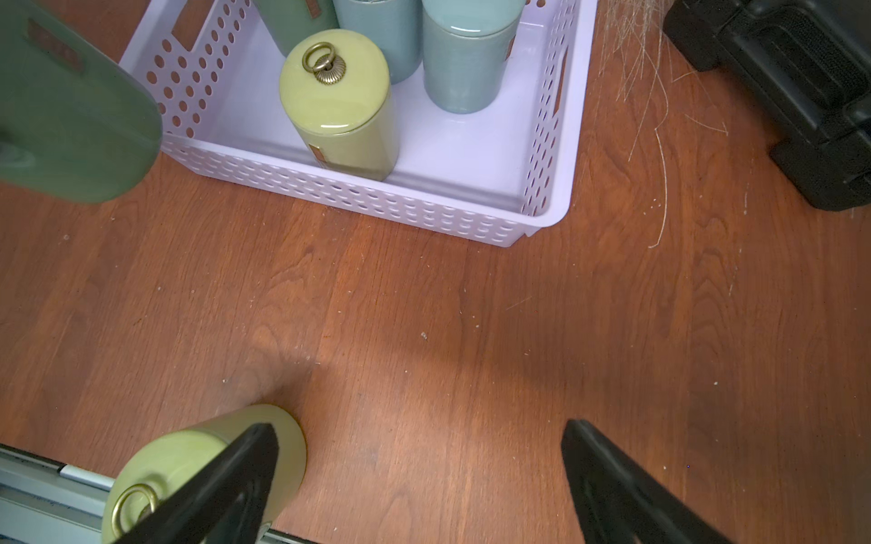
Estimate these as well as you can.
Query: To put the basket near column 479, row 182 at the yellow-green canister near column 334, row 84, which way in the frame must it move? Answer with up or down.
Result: up
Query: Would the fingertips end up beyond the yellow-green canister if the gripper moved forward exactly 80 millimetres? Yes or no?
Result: no
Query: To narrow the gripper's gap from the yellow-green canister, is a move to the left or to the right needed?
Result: left
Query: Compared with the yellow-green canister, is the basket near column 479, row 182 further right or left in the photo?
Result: right
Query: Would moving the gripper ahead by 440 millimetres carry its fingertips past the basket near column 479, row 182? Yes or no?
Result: yes
